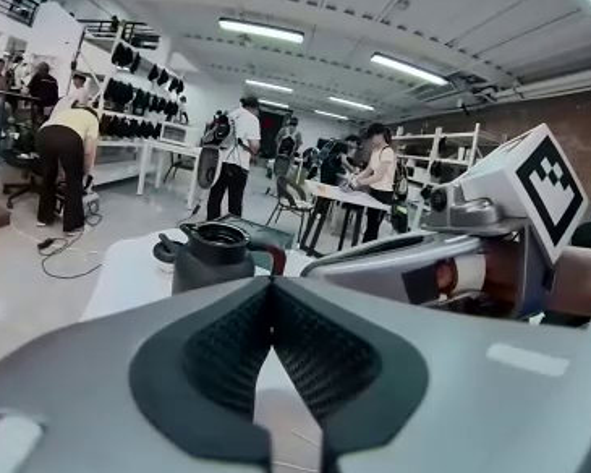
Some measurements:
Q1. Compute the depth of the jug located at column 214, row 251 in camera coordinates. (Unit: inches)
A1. ~13.6 inches

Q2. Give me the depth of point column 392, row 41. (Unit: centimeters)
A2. ~231.4 centimeters

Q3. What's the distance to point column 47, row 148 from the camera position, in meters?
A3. ~1.167 meters

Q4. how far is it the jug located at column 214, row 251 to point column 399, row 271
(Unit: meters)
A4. ~0.268 meters

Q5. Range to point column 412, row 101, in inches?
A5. ~149.8 inches

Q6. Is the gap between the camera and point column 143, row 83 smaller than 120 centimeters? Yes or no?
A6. no

